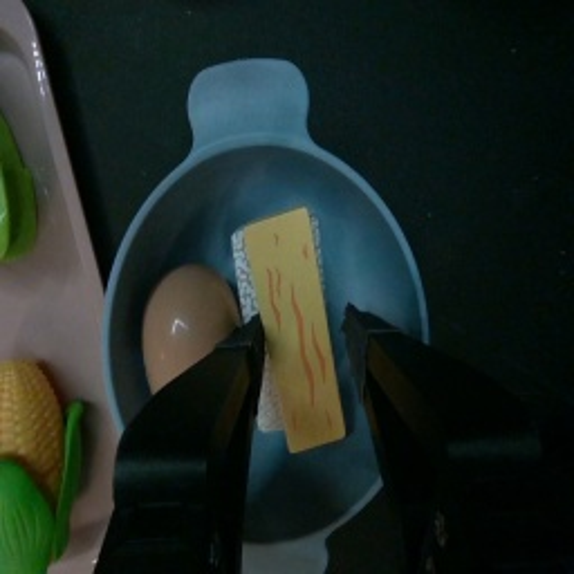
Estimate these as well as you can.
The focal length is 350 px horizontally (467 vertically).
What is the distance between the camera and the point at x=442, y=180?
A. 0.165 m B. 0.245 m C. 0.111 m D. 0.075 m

A. 0.165 m

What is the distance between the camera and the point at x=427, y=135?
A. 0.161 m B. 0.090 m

A. 0.161 m

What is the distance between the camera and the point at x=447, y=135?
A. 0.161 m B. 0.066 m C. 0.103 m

A. 0.161 m

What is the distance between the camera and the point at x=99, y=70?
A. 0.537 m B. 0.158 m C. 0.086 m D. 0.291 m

B. 0.158 m

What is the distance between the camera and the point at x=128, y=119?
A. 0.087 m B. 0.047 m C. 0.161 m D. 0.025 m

C. 0.161 m

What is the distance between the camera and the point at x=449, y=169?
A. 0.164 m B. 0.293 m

A. 0.164 m

